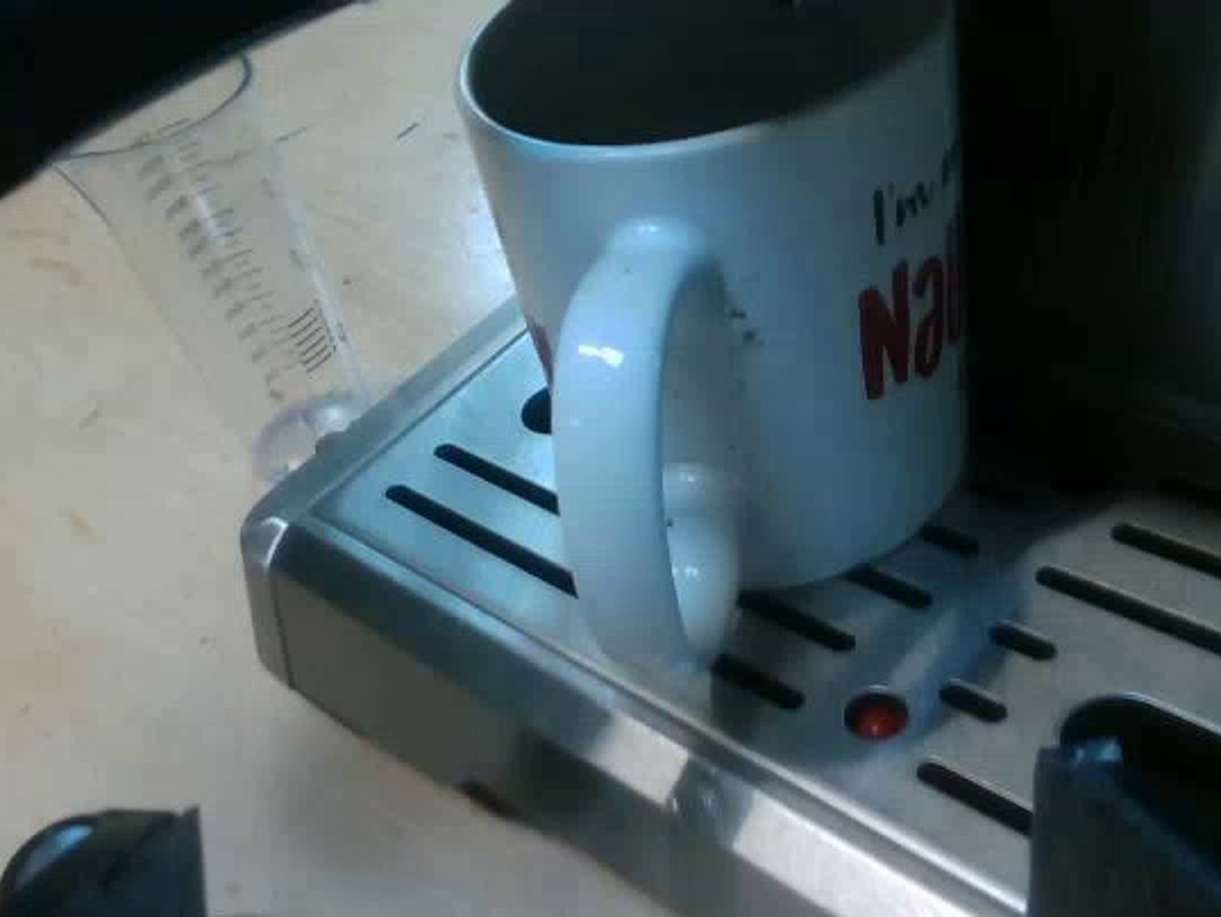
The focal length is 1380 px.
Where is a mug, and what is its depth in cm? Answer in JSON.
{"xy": [722, 180], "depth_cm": 20.3}
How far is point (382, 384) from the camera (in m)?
0.436
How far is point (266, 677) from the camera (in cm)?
35.7
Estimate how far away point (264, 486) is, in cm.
41.4
